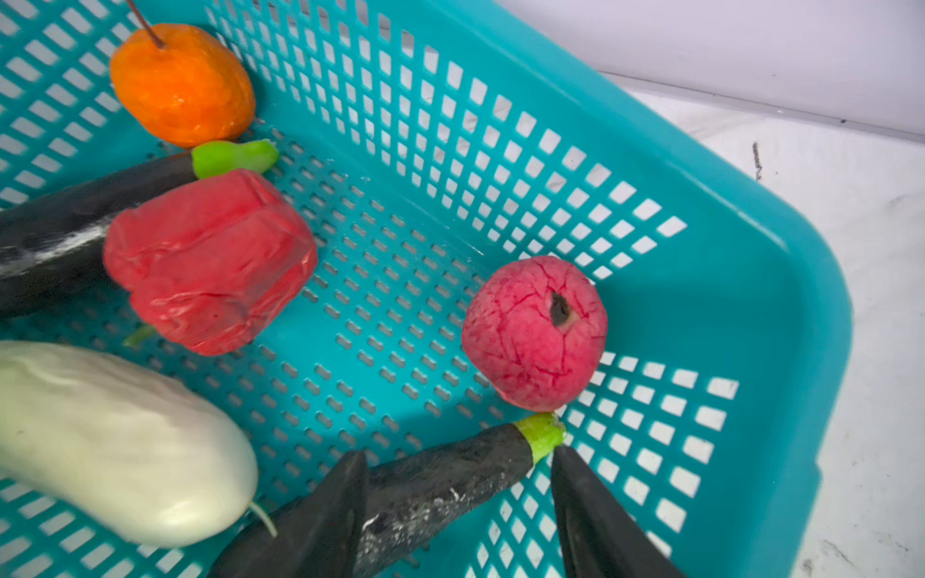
Input: Which piece, right or left, would the pink fruit near (535, 328) land in if the picture were sliced top to bottom at a point between the pink fruit near (535, 328) and the red pepper near (210, 256)?
Output: right
Input: Suppose the red pepper near (210, 256) got nudged directly away from the cucumber near (431, 486). Would it move to the left or right in the image?
Output: left
